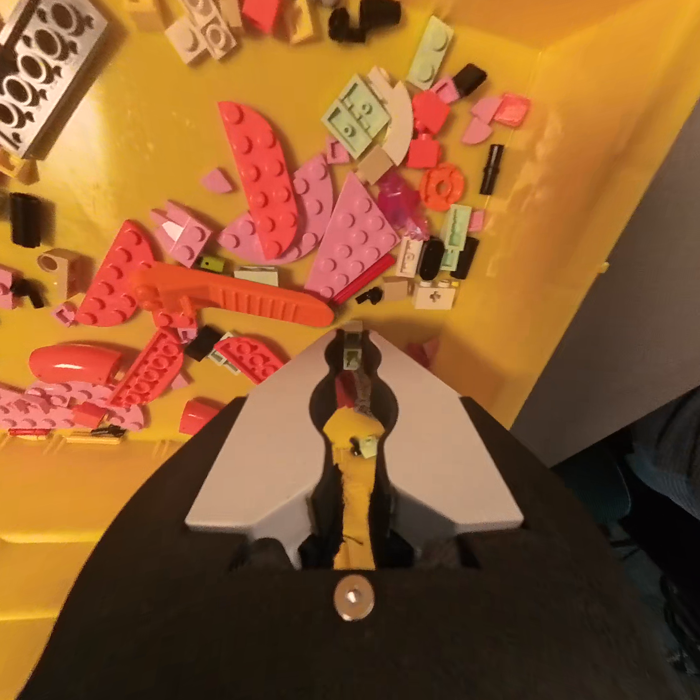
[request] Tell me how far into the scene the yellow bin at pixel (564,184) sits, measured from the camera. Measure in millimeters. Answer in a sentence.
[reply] The camera's distance to the yellow bin at pixel (564,184) comes out to 102 millimetres.
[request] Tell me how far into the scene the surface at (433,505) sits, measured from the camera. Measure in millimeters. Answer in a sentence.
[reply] The camera's distance to the surface at (433,505) comes out to 65 millimetres.
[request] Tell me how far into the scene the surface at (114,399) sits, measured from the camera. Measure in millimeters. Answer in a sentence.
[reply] The camera's distance to the surface at (114,399) comes out to 151 millimetres.
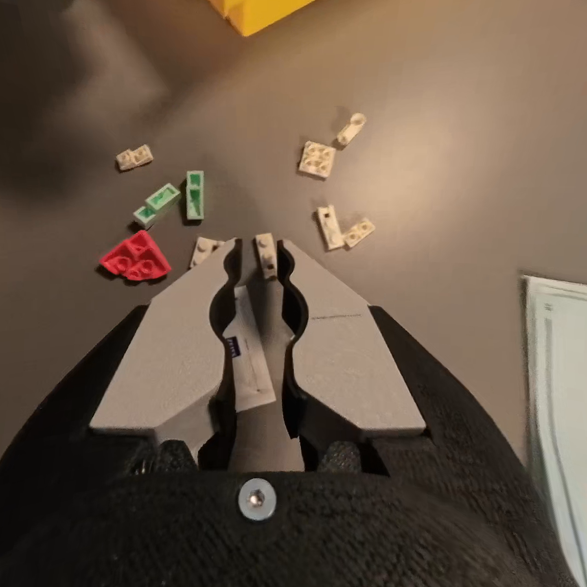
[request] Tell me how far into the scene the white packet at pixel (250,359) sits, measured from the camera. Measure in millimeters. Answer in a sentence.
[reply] The camera's distance to the white packet at pixel (250,359) comes out to 154 millimetres.
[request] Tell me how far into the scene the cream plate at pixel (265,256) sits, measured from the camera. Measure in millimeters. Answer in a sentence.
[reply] The camera's distance to the cream plate at pixel (265,256) comes out to 163 millimetres.
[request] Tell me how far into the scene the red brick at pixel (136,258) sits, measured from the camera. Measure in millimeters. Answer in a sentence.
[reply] The camera's distance to the red brick at pixel (136,258) comes out to 146 millimetres.
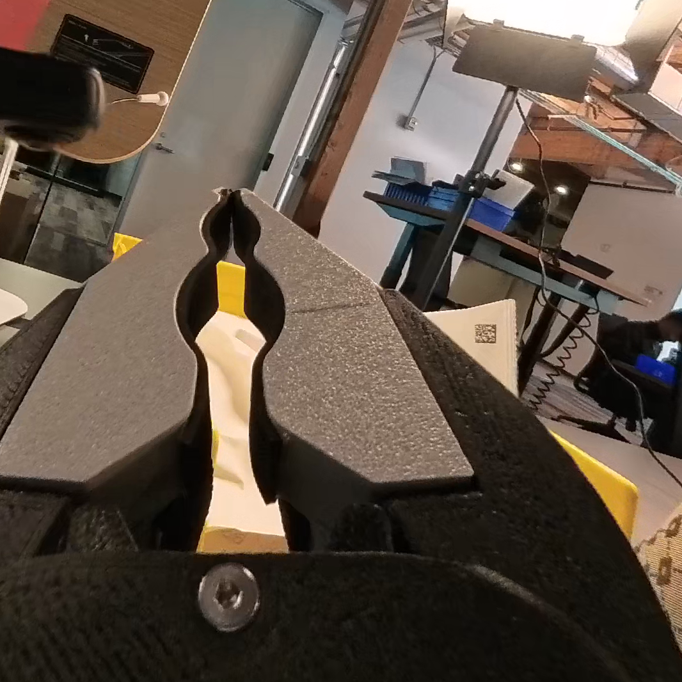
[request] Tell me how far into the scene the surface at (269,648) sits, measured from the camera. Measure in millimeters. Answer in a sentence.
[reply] The camera's distance to the surface at (269,648) comes out to 53 millimetres.
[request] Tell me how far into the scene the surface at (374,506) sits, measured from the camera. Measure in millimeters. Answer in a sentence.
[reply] The camera's distance to the surface at (374,506) comes out to 70 millimetres.
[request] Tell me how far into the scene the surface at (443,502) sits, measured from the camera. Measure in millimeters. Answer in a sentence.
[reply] The camera's distance to the surface at (443,502) comes out to 71 millimetres.
